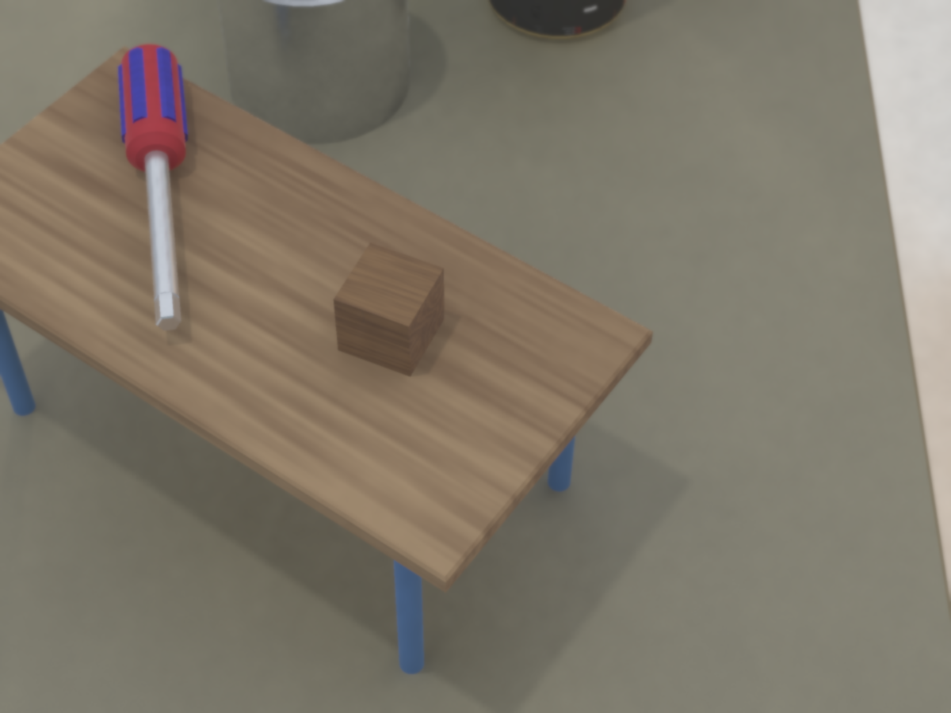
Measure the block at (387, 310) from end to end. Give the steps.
Actual size ≈ 3.6 cm
Endpoints: (369, 361), (408, 256)
Apparent size = √((408 - 369)² + (361 - 256)²) = 112 px
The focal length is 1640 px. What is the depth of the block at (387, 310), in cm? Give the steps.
Distance from the camera = focal length · actual size / apparent size = 1640 · 3.6 / 112 = 52.7 cm
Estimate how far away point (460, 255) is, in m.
0.547
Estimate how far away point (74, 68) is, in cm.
73.9
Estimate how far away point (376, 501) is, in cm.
48.8
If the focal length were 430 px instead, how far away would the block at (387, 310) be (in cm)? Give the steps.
Distance from the camera = focal length · actual size / apparent size = 430 · 3.6 / 112 = 13.8 cm
